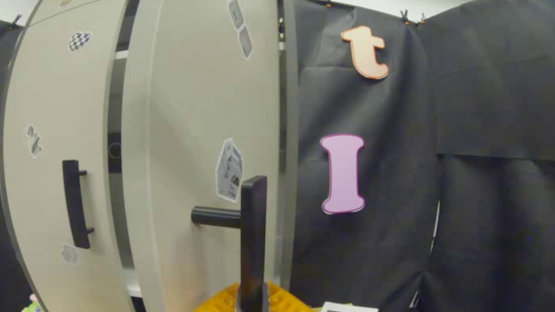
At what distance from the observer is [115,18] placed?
12.02 inches

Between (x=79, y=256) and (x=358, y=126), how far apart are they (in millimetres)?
927

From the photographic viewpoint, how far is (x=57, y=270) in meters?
0.30

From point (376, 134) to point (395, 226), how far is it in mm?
421

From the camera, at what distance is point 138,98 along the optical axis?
11.1 cm

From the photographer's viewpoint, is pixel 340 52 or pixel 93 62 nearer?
pixel 93 62

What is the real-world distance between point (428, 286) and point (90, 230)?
1292 mm

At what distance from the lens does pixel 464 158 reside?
81.7cm

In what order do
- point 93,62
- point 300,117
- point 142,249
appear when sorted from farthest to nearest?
point 300,117 → point 93,62 → point 142,249

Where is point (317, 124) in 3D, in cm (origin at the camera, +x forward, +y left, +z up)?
(89.1, -14.0, 12.7)

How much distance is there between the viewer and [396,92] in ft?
3.09

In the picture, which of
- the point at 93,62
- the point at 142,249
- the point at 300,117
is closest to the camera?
the point at 142,249

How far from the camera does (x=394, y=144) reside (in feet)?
3.09

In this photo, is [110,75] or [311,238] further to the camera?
[311,238]

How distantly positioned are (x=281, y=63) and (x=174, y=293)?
0.32 metres

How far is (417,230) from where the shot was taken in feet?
3.11

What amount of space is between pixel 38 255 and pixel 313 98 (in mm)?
935

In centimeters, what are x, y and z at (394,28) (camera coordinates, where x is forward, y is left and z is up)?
(97.7, -55.3, 68.7)

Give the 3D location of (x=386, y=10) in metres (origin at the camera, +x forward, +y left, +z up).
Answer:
(0.987, -0.543, 0.816)

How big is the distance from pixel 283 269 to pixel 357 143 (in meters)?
0.67

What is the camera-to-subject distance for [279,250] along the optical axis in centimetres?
34.0

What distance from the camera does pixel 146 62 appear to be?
0.368ft

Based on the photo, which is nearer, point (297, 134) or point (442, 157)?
point (297, 134)
